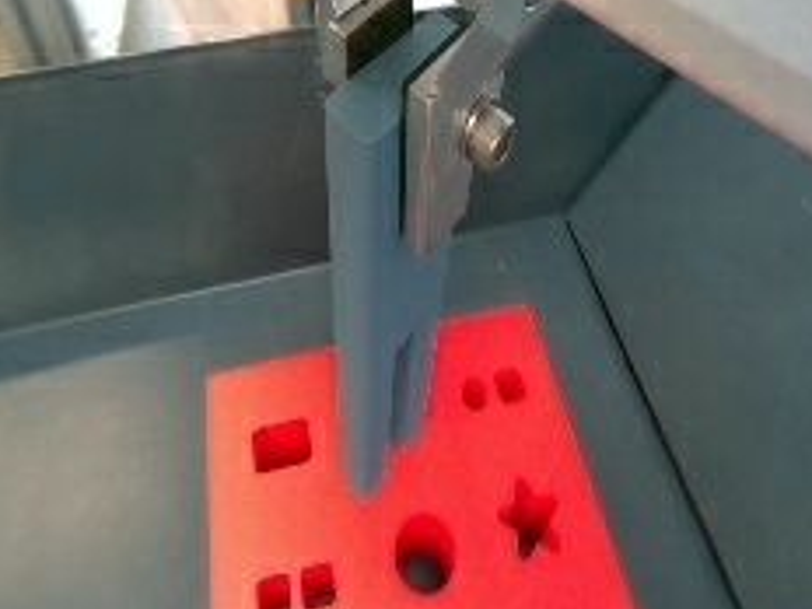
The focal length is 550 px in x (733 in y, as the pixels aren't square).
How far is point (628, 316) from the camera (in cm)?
43.1
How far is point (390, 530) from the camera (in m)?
0.32
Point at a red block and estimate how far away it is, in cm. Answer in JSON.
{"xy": [463, 575], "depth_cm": 30.5}
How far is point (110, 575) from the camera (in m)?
0.35
